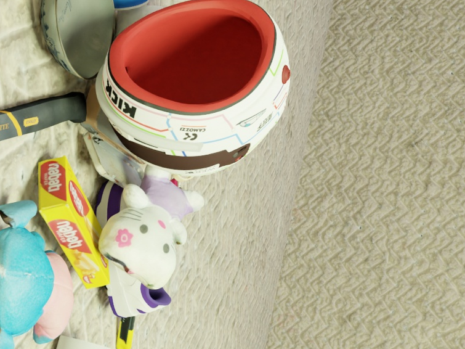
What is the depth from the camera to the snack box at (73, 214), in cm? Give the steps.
Edge pixels: (40, 161), (104, 285)
Real span parallel to the image plane: about 20.2 cm
Span in the image = sqrt((104 - 40)^2 + (285 - 161)^2) = 140 px
Focal length: about 570 px
Distance = focal length * real span / span in the image = 570 * 20.2 / 140 = 82.2 cm
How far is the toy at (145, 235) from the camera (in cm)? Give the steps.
Edge pixels: (169, 173), (120, 268)
Real span parallel to the image plane: about 16.7 cm
Span in the image = sqrt((169 - 120)^2 + (268 - 173)^2) = 107 px
Distance = focal length * real span / span in the image = 570 * 16.7 / 107 = 89.0 cm
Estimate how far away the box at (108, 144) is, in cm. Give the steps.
Edge pixels: (86, 96), (140, 183)
Real span parallel to the image plane: about 16.9 cm
Span in the image = sqrt((140 - 86)^2 + (183 - 96)^2) = 102 px
Distance = focal length * real span / span in the image = 570 * 16.9 / 102 = 94.4 cm
